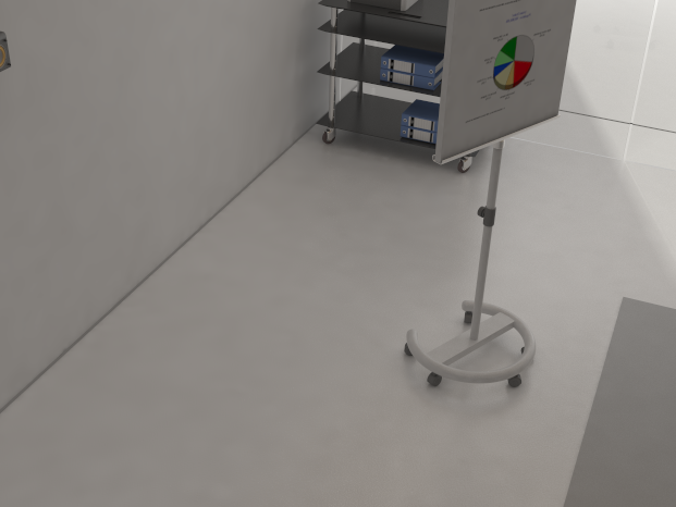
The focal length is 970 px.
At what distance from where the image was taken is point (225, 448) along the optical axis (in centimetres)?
360

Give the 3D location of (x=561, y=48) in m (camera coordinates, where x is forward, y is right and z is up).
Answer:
(3.54, 0.83, 0.76)

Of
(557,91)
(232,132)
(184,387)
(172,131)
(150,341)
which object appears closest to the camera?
(557,91)

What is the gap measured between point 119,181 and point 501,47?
1755 millimetres

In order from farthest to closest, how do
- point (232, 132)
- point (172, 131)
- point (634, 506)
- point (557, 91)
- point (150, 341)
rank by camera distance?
point (232, 132), point (172, 131), point (150, 341), point (557, 91), point (634, 506)

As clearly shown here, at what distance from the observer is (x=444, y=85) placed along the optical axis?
3.20 metres

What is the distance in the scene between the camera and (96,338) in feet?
13.6

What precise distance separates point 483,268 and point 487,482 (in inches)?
33.6

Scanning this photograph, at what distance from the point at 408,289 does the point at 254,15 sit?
1632 millimetres

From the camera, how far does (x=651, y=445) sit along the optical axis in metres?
3.64

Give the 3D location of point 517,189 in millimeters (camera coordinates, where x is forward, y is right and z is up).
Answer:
(5402, 1015, 360)

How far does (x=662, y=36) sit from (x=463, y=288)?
2.02 metres

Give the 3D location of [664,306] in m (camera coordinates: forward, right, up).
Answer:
(4.45, 1.54, -0.25)

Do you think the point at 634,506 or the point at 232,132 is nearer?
the point at 634,506

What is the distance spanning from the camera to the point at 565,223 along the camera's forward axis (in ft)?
16.7

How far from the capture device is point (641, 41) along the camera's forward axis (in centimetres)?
538

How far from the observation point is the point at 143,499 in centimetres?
338

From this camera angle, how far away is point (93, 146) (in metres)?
3.92

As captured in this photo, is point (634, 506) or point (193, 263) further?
point (193, 263)

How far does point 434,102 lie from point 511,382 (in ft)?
7.52

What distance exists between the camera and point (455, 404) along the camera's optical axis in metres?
3.83

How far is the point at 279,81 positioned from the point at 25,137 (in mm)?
2125

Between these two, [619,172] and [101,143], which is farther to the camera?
[619,172]
